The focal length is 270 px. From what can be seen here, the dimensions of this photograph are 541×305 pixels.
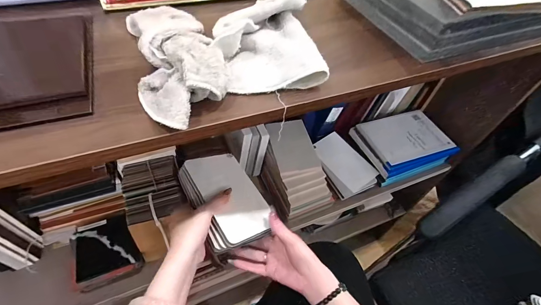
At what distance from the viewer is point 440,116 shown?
29.28 inches

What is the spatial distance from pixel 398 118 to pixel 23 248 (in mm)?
816

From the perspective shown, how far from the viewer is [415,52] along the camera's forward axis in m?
0.349

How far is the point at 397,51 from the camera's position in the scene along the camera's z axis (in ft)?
1.183

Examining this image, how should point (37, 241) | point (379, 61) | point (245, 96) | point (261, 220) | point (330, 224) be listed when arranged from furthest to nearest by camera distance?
point (330, 224), point (37, 241), point (261, 220), point (379, 61), point (245, 96)

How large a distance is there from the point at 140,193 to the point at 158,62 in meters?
0.287

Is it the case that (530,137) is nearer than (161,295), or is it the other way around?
(161,295)

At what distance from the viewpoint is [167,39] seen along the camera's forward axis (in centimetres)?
26.2

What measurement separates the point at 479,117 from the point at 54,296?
3.497 ft

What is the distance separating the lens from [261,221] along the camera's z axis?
0.426m

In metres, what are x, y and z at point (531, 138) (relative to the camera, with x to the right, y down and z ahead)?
(0.603, -0.033, 0.633)

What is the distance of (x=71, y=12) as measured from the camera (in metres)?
0.359

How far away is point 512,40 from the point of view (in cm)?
37.2

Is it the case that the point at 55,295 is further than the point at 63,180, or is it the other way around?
the point at 55,295

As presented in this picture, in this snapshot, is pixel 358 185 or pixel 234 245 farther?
pixel 358 185

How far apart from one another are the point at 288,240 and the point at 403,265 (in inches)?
18.78

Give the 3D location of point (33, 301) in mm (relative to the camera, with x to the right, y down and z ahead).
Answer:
(-509, 318, 585)

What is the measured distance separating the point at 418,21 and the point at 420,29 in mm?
10

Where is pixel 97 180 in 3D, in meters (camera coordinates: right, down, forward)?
(-0.312, 0.050, 0.492)

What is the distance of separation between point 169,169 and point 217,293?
0.334 m

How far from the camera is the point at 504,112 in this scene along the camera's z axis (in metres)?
0.595

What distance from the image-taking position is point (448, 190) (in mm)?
813

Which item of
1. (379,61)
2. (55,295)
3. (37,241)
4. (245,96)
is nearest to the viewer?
(245,96)
